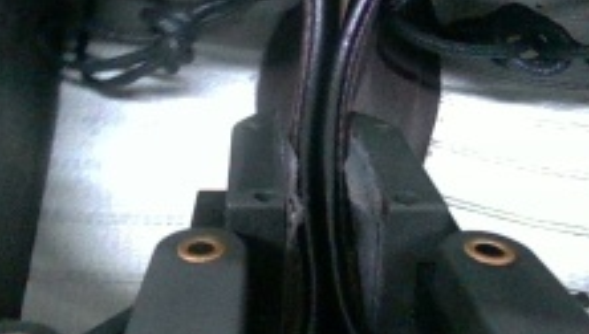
Which is closest to the camera between point <237, 269> and point <545, 80>? Tell me briefly.
point <237, 269>
Is point <577, 160> out past 400 mm from the camera? Yes or no?
No
Estimate the camera's range to point <165, 303>. Tell me briefly.
64 mm, roughly.
